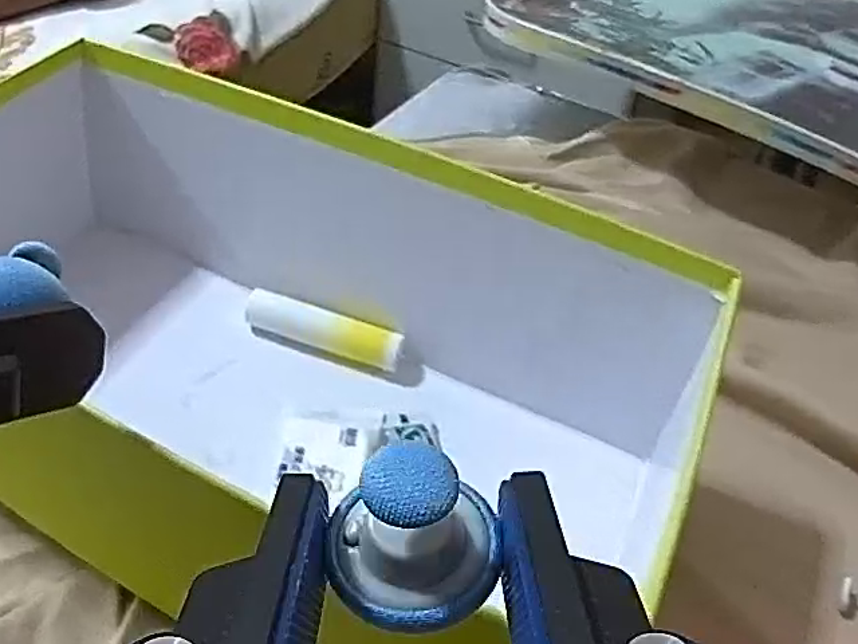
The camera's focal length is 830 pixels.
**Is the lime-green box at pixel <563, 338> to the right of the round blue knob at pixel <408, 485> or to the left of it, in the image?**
right

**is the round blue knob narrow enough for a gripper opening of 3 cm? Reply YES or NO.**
YES

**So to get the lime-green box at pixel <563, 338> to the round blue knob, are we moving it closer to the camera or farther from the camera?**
closer

